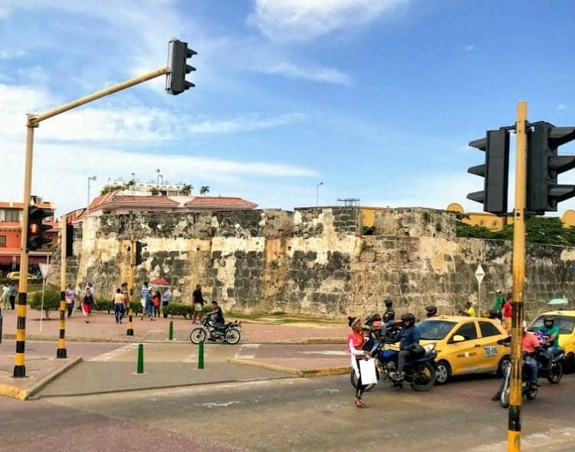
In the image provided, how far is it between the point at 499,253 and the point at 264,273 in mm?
10922

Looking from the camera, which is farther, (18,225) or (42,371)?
(18,225)

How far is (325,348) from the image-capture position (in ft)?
67.1

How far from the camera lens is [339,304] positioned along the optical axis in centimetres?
2738

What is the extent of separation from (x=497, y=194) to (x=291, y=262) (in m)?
22.5

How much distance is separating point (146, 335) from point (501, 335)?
12.4 metres

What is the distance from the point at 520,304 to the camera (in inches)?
273

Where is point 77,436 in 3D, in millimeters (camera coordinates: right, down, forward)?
(-2661, 2670, 8414)

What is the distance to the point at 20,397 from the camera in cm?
1091

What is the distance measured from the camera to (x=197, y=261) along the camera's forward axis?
31312 mm

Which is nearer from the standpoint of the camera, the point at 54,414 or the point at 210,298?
the point at 54,414

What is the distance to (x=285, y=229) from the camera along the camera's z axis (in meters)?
29.6

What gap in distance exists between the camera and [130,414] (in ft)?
32.2

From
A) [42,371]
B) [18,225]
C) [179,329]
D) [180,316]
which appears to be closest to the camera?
[42,371]

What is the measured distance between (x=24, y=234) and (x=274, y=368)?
19.9 feet

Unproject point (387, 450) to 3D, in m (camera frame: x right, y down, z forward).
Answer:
(1.24, 2.79, 8.21)

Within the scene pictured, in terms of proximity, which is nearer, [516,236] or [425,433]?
[516,236]

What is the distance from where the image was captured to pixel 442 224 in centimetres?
2817

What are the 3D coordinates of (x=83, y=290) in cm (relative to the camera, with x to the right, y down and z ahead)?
(-1085, 344, 3522)

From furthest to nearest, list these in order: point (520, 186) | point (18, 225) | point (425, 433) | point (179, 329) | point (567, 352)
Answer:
1. point (18, 225)
2. point (179, 329)
3. point (567, 352)
4. point (425, 433)
5. point (520, 186)

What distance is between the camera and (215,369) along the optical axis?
581 inches

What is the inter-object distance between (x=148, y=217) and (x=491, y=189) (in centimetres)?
2686

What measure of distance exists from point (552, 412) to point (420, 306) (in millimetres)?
16057
